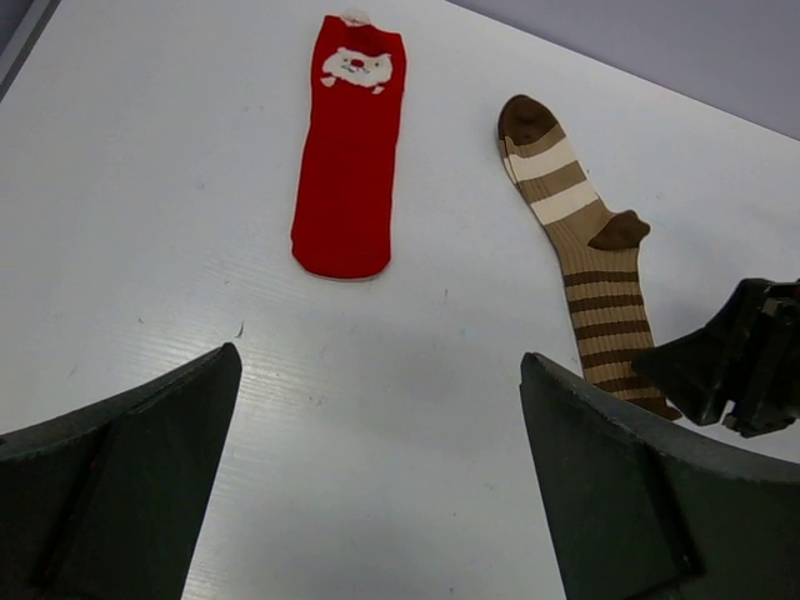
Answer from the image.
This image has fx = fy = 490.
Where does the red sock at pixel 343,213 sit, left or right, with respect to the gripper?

left

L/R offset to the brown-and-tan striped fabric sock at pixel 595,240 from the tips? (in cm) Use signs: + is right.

18.5

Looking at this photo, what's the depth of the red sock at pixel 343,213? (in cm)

40.2

